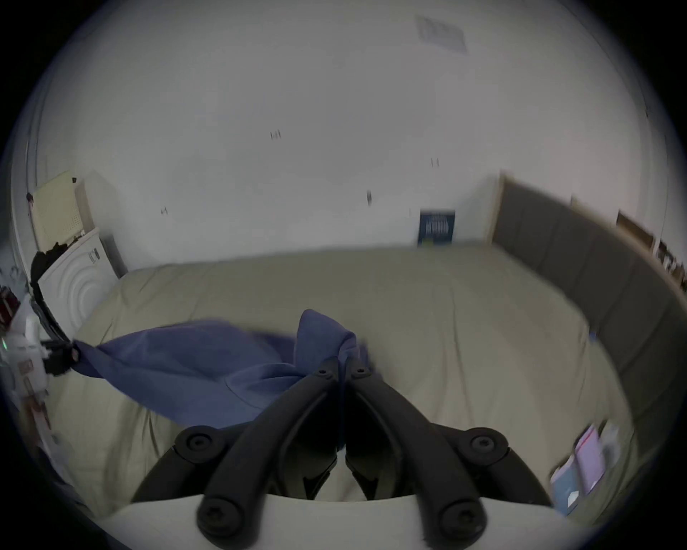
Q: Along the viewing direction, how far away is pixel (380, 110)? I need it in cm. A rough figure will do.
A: 57cm
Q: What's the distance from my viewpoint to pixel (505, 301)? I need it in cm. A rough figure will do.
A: 41cm
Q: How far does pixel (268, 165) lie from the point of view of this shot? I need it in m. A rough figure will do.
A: 0.67m
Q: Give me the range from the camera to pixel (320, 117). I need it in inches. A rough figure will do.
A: 23in
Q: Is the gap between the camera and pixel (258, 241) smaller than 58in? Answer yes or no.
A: Yes
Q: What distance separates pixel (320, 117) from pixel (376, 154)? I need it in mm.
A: 249mm
